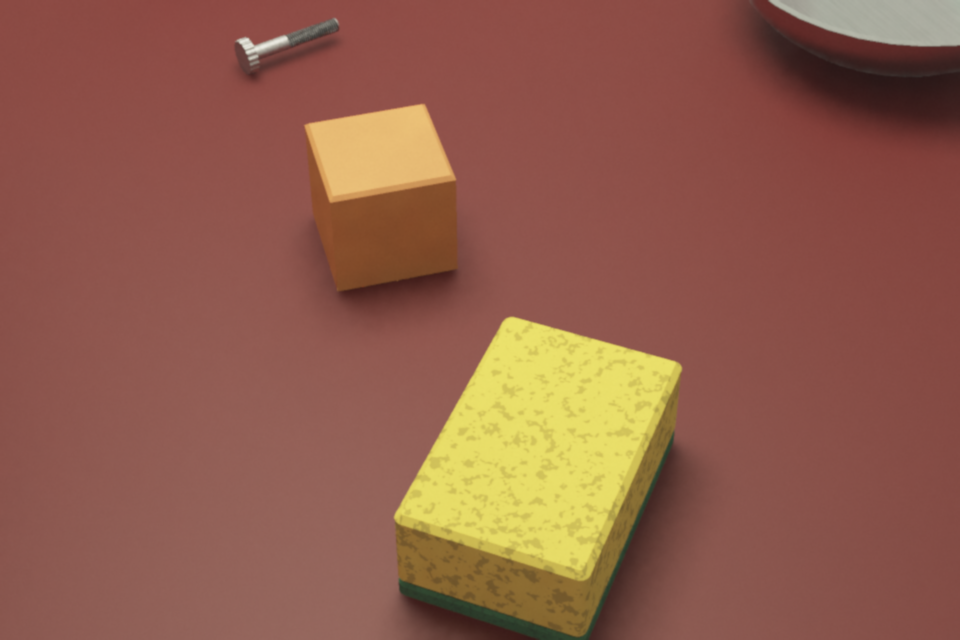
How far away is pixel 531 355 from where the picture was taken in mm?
536

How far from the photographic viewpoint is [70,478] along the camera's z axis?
548mm

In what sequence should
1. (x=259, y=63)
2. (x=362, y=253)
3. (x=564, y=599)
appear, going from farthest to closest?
(x=259, y=63) > (x=362, y=253) > (x=564, y=599)

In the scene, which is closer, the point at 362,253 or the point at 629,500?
the point at 629,500

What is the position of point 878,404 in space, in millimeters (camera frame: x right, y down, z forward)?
(130, 28, 569)

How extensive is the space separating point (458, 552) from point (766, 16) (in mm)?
291

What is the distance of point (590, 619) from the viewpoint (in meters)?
0.497

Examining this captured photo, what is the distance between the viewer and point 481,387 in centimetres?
52.6

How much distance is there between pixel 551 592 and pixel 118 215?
24.5 cm

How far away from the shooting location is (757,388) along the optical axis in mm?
575

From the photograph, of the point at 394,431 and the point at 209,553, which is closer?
the point at 209,553

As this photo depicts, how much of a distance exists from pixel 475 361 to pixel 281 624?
121mm

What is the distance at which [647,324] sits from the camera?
597 millimetres

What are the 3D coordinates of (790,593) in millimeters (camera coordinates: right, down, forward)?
(92, 81, 515)

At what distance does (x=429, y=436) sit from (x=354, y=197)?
0.085 m

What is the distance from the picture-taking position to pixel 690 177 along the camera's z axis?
2.142ft

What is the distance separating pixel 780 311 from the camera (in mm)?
601
